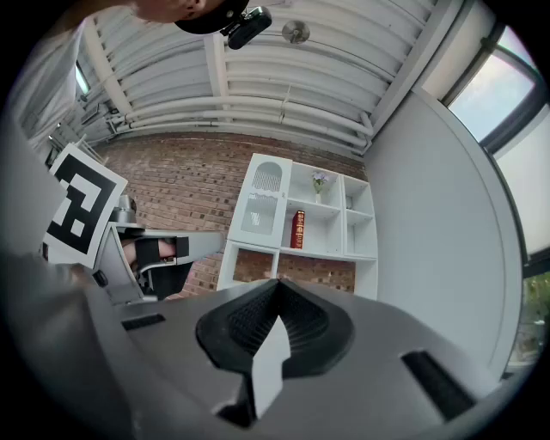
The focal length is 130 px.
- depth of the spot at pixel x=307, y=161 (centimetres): 136.9
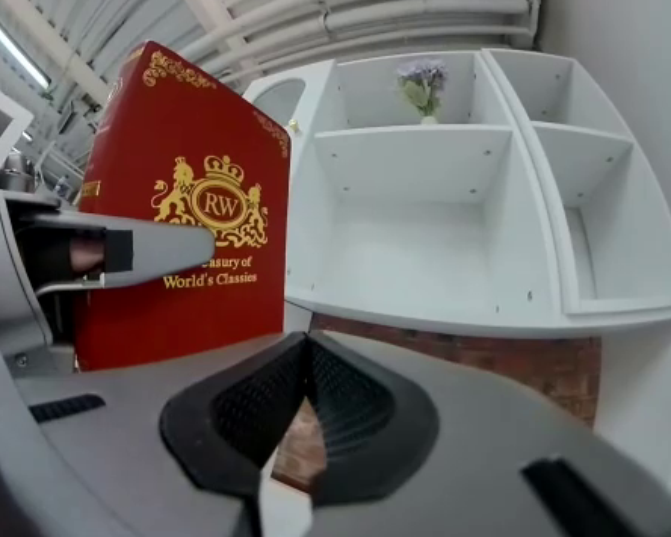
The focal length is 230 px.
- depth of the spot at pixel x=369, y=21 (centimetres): 69.8
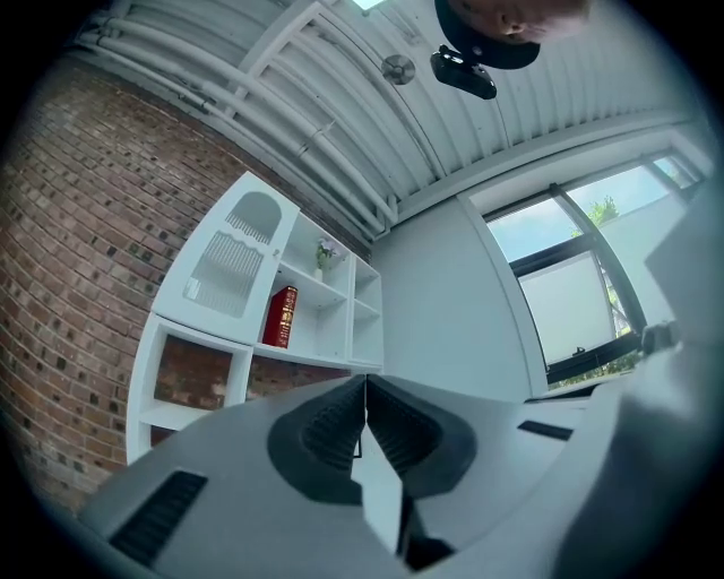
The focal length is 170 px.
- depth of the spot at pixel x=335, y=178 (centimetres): 117.9
